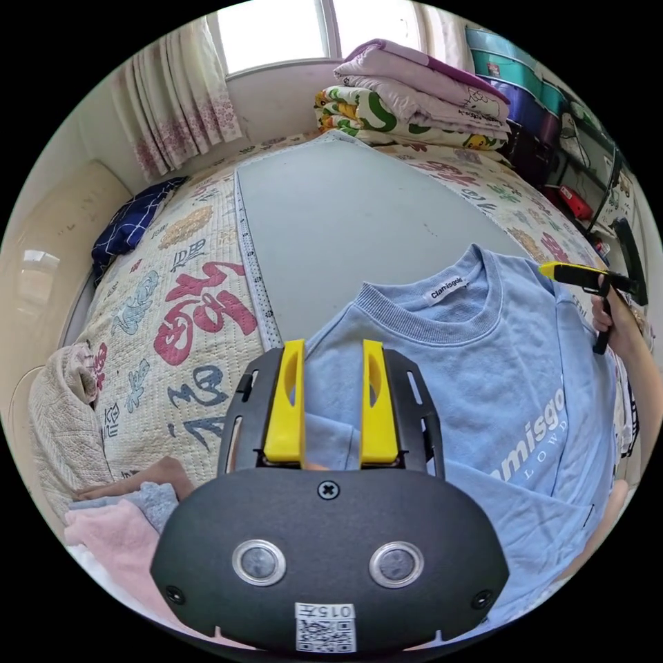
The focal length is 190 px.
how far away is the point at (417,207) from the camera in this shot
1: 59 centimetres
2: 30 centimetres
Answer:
2: 30 centimetres
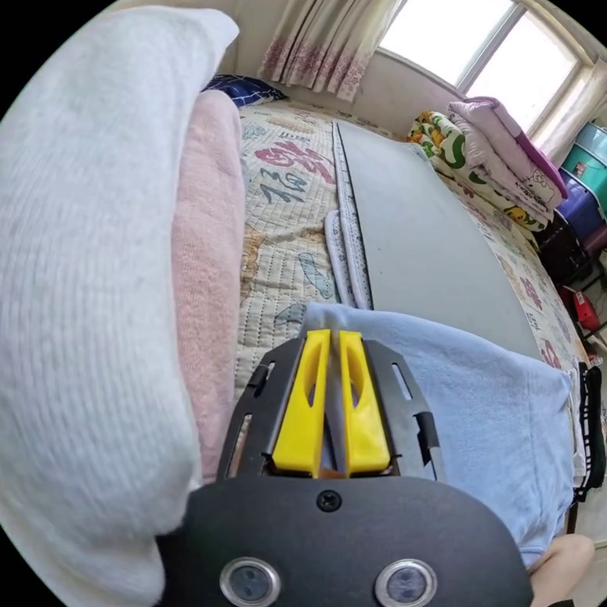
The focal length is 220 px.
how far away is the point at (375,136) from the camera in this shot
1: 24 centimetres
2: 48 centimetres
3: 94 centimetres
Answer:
3: 94 centimetres
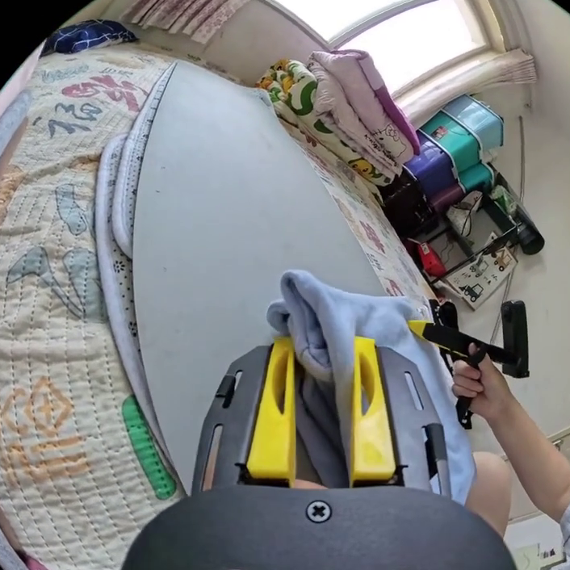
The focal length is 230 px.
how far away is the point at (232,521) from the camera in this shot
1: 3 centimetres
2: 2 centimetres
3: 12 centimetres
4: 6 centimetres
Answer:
1: 3 centimetres
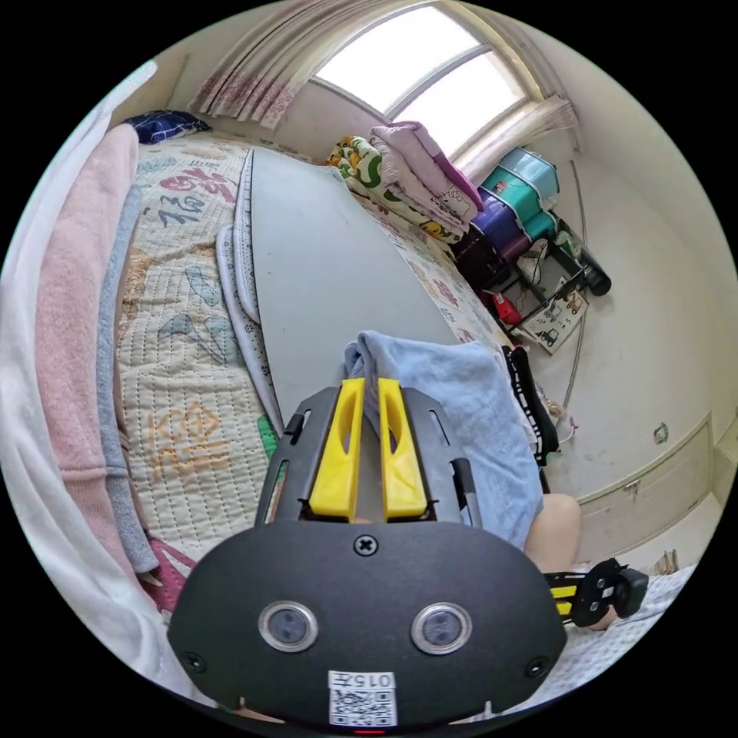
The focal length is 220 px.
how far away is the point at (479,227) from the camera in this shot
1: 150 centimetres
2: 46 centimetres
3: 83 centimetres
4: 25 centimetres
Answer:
1: 150 centimetres
